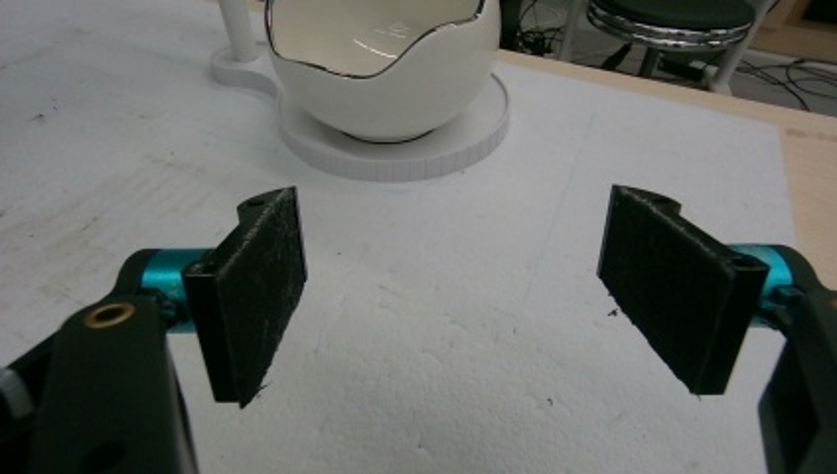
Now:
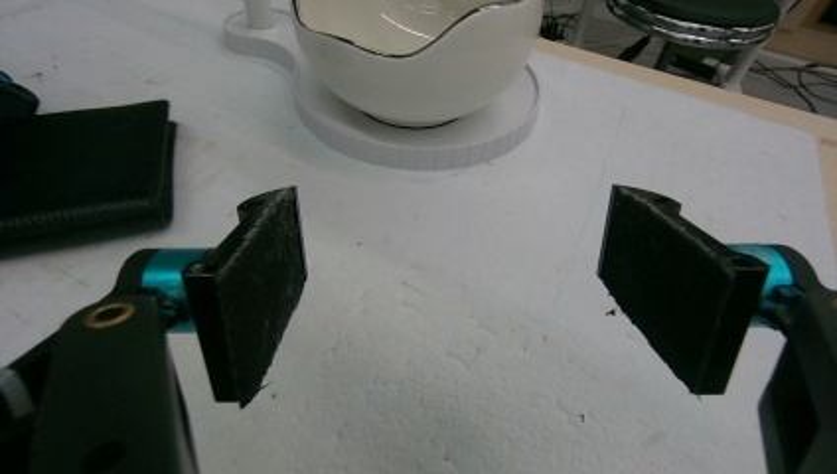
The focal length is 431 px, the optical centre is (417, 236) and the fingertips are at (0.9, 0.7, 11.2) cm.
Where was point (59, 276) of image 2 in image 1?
[60, 299]
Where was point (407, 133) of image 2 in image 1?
[383, 148]
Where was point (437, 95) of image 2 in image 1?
[406, 110]
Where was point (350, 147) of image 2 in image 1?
[330, 164]
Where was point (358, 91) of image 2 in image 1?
[333, 112]
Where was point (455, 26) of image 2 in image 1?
[414, 45]
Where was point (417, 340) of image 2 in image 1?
[393, 339]
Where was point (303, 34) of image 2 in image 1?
[278, 63]
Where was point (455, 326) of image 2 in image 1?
[429, 324]
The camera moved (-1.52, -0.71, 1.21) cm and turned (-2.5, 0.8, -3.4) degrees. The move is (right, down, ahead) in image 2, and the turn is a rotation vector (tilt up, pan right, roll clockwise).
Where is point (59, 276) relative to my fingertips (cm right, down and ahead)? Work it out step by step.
In image 1: (60, 299)
Lens distortion: small
With the camera's turn undone = (60, 299) rotated by (2.5, -0.8, 3.4) degrees = (49, 259)
Parallax in y = 259 − 276 = -17 px
Pixels from centre = 259 − 236 = 23 px
Depth = (focal length × move down − pixels from centre × move ahead) / parallax = (431 × (-0.71) − 23 × 1.21) / (-17) = (-306.01 − 27.83) / (-17) = -333.84 / (-17) = 19.6 cm
Right of the camera ≈ -16.5 cm
Down from the camera ≈ 1.9 cm
From the fingertips = (right, down, depth) − fingertips = (-16.5, 1.9, 19.6) − (0.9, 0.7, 11.2) = (-17.4, 1.2, 8.4) cm
Between the fingers? no
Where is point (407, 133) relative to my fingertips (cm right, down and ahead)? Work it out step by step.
In image 1: (383, 148)
Lens distortion: small
With the camera's turn undone = (383, 148) rotated by (2.5, -0.8, 3.4) degrees = (382, 126)
Parallax in x = 382 − 407 = -25 px
Pixels from centre = 382 − 417 = -35 px
Depth = (focal length × move right − pixels from centre × move ahead) / parallax = (431 × (-1.52) − (-35) × 1.21) / (-25) = (-655.12 − (-42.35)) / (-25) = -612.77 / (-25) = 24.5 cm
Right of the camera = (x − centre x) × depth / focal length = (407 − 417) × 24.5 / 431 = -0.6 cm
Down from the camera = (y − centre y) × depth / focal length = (133 − 236) × 24.5 / 431 = -5.9 cm
From the fingertips = (right, down, depth) − fingertips = (-0.6, -5.9, 24.5) − (0.9, 0.7, 11.2) = (-1.5, -6.6, 13.3) cm
Between the fingers? no
